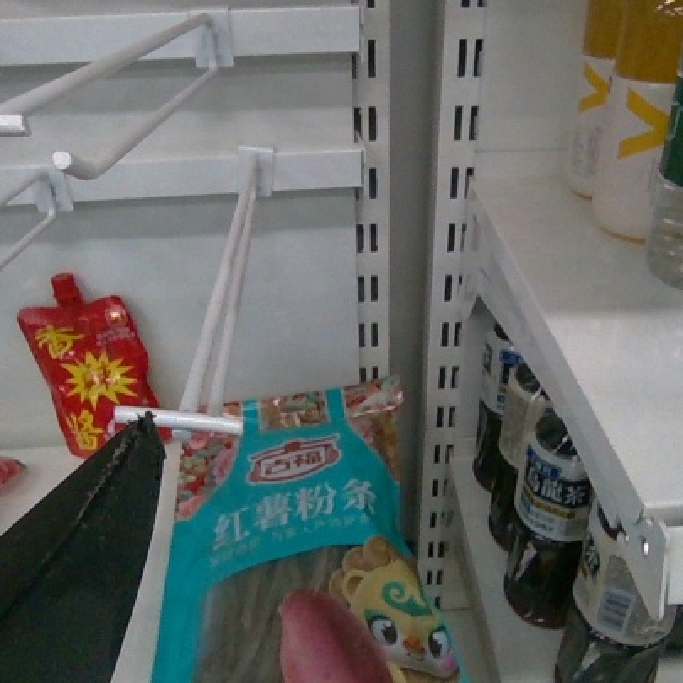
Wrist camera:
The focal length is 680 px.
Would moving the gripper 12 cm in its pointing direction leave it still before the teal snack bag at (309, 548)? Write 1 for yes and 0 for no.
1
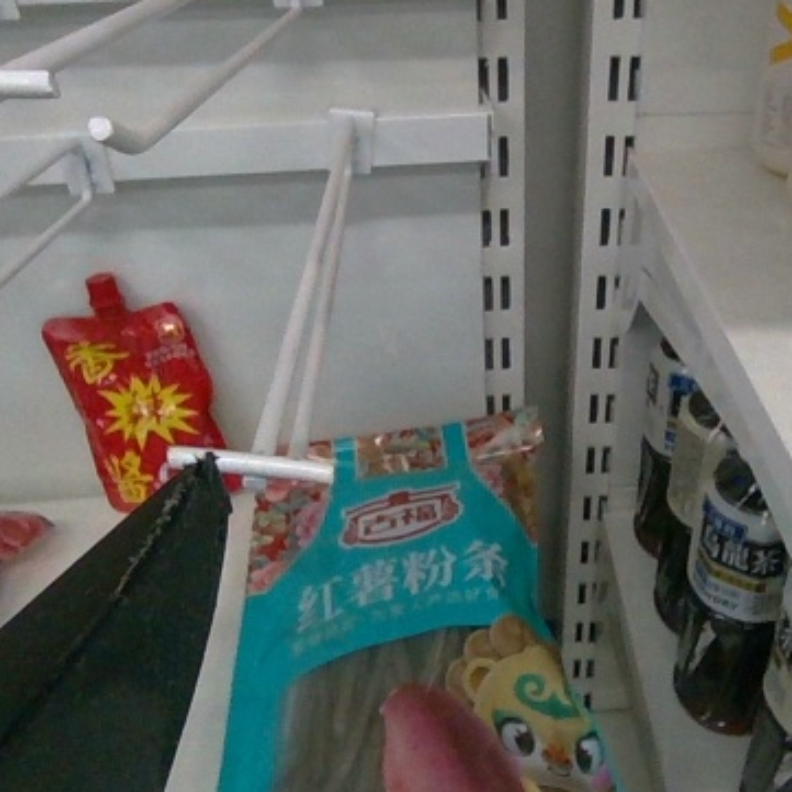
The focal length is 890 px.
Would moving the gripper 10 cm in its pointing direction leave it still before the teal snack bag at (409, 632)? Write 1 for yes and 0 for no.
1
